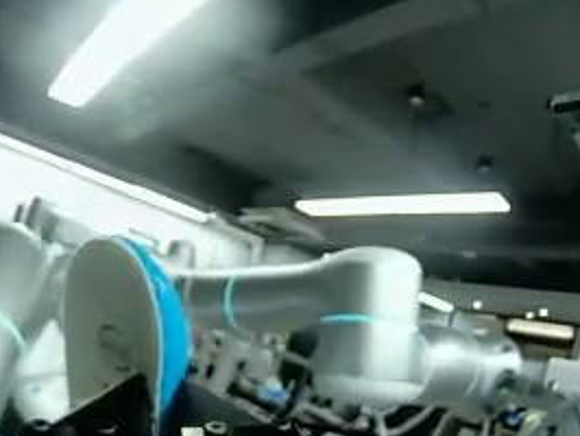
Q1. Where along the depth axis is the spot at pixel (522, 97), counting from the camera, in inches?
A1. About 105.9 in.

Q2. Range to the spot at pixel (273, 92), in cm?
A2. Roughly 325.2 cm.

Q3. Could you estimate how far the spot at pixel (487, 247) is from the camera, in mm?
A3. It's about 4980 mm away.

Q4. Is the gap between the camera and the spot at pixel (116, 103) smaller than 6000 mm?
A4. Yes

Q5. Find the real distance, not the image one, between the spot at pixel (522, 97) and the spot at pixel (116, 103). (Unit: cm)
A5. 322.7 cm or so.

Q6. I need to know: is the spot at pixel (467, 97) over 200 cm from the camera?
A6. Yes

